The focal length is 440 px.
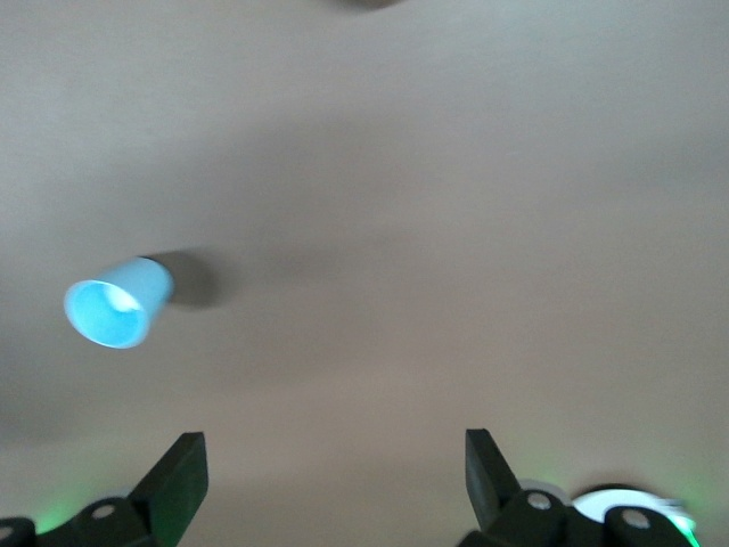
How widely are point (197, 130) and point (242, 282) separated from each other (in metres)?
0.170

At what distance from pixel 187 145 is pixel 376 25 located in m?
0.218

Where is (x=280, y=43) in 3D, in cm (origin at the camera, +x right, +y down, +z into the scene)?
(-7.9, -21.1, 39.8)

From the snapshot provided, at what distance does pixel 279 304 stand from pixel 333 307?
6.4cm

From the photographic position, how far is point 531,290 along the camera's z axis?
1.611ft

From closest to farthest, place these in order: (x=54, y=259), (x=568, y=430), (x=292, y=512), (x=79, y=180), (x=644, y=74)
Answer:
(x=644, y=74), (x=79, y=180), (x=54, y=259), (x=568, y=430), (x=292, y=512)

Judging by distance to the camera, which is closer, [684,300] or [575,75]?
[575,75]

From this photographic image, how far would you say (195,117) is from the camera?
432 millimetres

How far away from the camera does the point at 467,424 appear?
22.94 inches

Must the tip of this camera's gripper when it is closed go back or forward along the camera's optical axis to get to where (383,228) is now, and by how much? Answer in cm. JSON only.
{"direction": "forward", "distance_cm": 30.6}

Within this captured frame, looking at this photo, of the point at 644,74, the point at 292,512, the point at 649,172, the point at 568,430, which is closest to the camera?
the point at 644,74

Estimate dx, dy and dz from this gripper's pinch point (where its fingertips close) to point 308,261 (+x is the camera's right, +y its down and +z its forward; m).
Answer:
(-0.055, -0.075, 0.329)

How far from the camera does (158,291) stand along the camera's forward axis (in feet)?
1.548

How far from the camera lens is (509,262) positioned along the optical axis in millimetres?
478

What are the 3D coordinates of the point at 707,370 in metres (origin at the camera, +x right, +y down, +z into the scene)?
(0.408, 0.115, 0.523)

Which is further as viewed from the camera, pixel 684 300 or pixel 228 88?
pixel 684 300

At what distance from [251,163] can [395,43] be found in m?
0.180

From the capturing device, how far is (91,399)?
0.607 meters

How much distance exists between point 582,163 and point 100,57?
47.2 cm

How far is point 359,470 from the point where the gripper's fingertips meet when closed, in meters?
0.519

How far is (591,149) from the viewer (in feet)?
1.382

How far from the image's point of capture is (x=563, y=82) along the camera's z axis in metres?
0.398

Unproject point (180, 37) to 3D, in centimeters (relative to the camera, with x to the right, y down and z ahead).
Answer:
(-17.2, -21.9, 40.1)

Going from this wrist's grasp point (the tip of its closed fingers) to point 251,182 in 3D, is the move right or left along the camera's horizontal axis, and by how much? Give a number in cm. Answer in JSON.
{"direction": "left", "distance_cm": 11.0}

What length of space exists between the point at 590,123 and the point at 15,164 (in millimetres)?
586

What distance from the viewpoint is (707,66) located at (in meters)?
0.385

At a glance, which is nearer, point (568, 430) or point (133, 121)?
point (133, 121)
